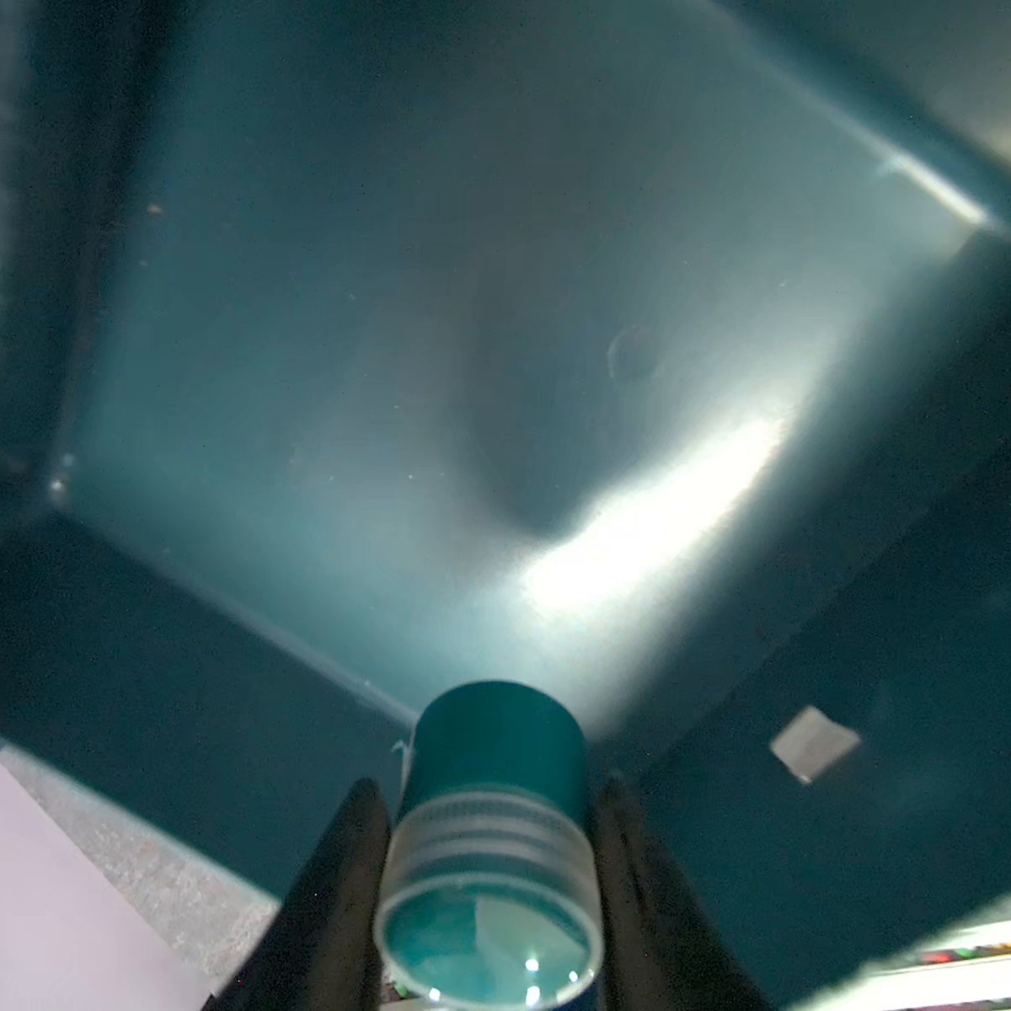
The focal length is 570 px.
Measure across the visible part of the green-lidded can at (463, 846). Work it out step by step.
Actual size ≈ 2.6 cm
Edges: (390, 846), (590, 846)
Size in the image = 590 - 390 = 200 px
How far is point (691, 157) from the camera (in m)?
0.11
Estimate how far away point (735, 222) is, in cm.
11.0
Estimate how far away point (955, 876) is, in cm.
8.3
